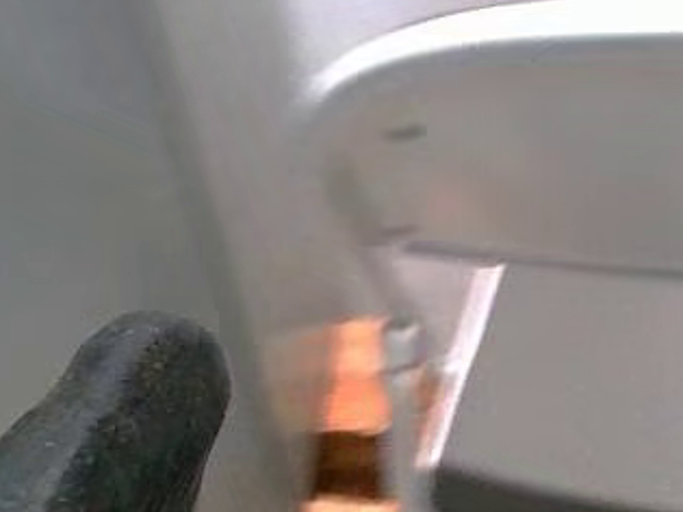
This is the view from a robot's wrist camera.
**Depth to the spot at pixel (645, 48), please. Use inches. Just the number.**
11.4

**please estimate depth for the spot at pixel (311, 404)
Use inches. Just the number.**
34.4

**How far off is the spot at pixel (317, 144) from whoever took this picture, in inches? Just the number.**
15.5

